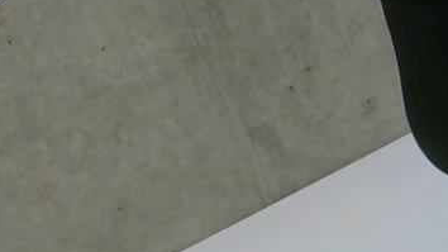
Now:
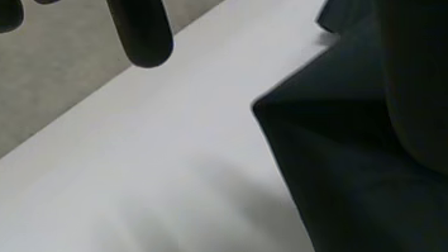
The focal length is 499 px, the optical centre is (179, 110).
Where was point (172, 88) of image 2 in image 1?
out of view
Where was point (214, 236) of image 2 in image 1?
out of view
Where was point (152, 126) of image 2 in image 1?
out of view
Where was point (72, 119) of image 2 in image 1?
out of view
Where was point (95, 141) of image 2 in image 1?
out of view
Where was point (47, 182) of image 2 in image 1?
out of view
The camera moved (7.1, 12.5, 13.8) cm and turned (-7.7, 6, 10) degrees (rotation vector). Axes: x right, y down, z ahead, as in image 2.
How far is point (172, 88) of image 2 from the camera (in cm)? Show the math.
In image 1: out of view, so can't triangulate
Estimated depth ≈ 54.5 cm
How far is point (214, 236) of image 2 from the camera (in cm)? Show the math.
In image 1: out of view, so can't triangulate
Estimated depth ≈ 35.1 cm
